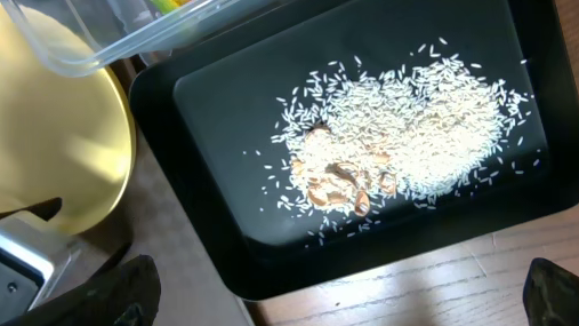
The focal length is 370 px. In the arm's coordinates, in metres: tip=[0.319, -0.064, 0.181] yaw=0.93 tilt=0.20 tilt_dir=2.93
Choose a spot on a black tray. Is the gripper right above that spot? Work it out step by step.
Black tray: pixel (397, 5)
Where the gripper would land: (359, 139)
Gap right in the picture ≈ 0.024 m
Gap up in the picture ≈ 0.094 m
Picture right, in the arm's axes = (cos(yaw), sin(yaw)) = (cos(0.93), sin(0.93)) = (0.598, 0.802)
Picture up, in the arm's axes = (-sin(yaw), cos(yaw)) = (-0.802, 0.598)
Move = gap right × picture right + gap up × picture up = 0.024 × (0.598, 0.802) + 0.094 × (-0.802, 0.598) = (-0.061, 0.075) m
New position = tip + move = (0.319, -0.064) + (-0.061, 0.075) = (0.258, 0.011) m
Length of the move = √((-0.061)² + 0.075²) = 0.097 m
Lined up (within 0.02 m)? 0.097 ≥ 0.02, so no
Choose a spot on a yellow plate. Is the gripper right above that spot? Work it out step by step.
Yellow plate: pixel (55, 127)
Where the gripper would land: (359, 139)
Gap right in the picture ≈ -0.249 m
Gap up in the picture ≈ 0.003 m
Picture right, in the arm's axes = (cos(yaw), sin(yaw)) = (cos(0.93), sin(0.93)) = (0.598, 0.802)
Picture up, in the arm's axes = (-sin(yaw), cos(yaw)) = (-0.802, 0.598)
Move = gap right × picture right + gap up × picture up = -0.249 × (0.598, 0.802) + 0.003 × (-0.802, 0.598) = (-0.151, -0.198) m
New position = tip + move = (0.319, -0.064) + (-0.151, -0.198) = (0.168, -0.262) m
Length of the move = √((-0.151)² + (-0.198)²) = 0.249 m
Lined up (within 0.02 m)? 0.249 ≥ 0.02, so no
